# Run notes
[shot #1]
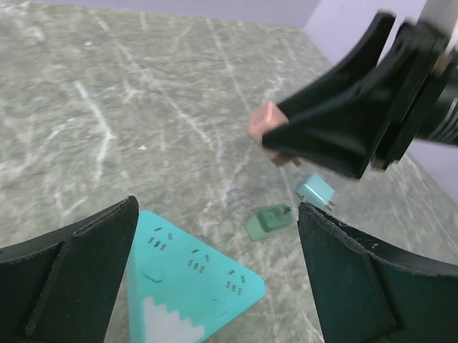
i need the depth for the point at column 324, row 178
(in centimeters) About 46.9 cm.
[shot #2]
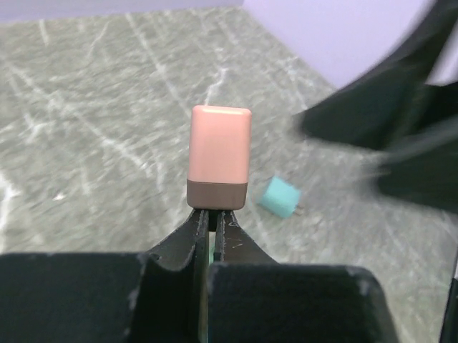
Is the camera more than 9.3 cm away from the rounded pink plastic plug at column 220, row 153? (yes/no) Yes.
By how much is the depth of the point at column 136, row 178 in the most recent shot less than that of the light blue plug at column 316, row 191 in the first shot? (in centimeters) 7.5 cm.
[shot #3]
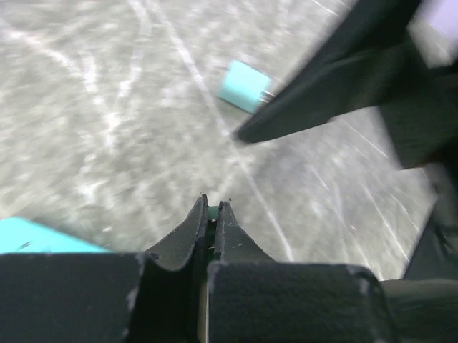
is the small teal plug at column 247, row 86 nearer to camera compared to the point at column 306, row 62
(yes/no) No.
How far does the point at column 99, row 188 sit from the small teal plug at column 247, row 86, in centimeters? About 17.3 cm.
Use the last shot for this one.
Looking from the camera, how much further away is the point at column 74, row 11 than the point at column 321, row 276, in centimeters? About 26.0 cm.
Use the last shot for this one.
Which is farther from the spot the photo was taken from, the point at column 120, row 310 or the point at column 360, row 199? The point at column 360, row 199.
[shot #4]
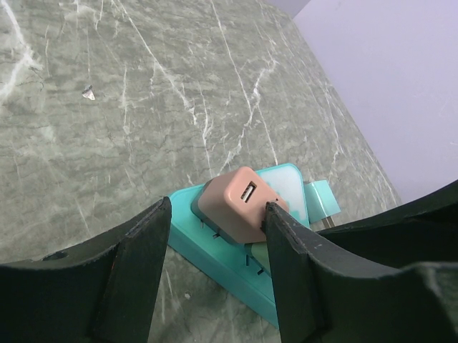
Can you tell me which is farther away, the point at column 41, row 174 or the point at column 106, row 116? The point at column 106, row 116.
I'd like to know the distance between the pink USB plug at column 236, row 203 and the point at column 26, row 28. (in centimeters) About 19.5 cm.
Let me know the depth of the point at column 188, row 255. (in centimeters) About 18.7 cm.
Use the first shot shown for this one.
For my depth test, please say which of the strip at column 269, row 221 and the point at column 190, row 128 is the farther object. The point at column 190, row 128.
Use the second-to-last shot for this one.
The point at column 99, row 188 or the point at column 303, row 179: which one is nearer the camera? The point at column 99, row 188.
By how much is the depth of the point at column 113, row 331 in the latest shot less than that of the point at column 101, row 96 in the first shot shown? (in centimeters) 28.9 cm.
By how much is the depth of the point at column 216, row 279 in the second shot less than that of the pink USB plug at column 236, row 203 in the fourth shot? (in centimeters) 11.0 cm.
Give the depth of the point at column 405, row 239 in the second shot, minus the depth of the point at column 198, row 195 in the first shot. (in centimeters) 8.7 cm.
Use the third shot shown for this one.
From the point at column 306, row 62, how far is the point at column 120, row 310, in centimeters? About 11.8 cm.
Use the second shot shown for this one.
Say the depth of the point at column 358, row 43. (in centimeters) About 59.9 cm.
